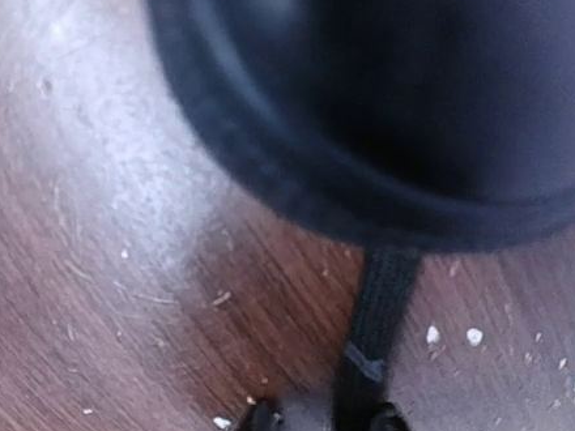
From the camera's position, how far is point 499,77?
6.6 cm

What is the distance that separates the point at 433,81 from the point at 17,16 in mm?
78

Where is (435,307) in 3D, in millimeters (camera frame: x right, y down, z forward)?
(30, 19, 85)

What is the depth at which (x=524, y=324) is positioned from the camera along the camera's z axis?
8.7 cm

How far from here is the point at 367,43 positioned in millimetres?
66

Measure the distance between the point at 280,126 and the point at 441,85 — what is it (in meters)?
0.028

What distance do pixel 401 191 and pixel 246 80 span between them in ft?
0.108

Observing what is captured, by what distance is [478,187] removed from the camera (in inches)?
2.96

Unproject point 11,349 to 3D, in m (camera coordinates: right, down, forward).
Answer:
(-0.070, 0.035, 0.095)

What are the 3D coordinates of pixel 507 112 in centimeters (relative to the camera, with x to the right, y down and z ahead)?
(3.8, -1.7, 6.8)

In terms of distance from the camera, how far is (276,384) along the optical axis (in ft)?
0.306

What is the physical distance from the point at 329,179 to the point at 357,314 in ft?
0.093

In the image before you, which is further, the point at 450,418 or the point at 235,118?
the point at 450,418

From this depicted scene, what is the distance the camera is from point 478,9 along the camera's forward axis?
6.2 centimetres

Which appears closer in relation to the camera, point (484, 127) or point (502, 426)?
point (484, 127)

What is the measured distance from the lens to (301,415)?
0.316 ft

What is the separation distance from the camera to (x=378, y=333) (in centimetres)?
8.7

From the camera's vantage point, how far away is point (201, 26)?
0.068m

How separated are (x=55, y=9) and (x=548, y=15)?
88mm

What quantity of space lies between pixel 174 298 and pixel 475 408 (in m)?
0.075

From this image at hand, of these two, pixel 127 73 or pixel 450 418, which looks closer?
pixel 127 73
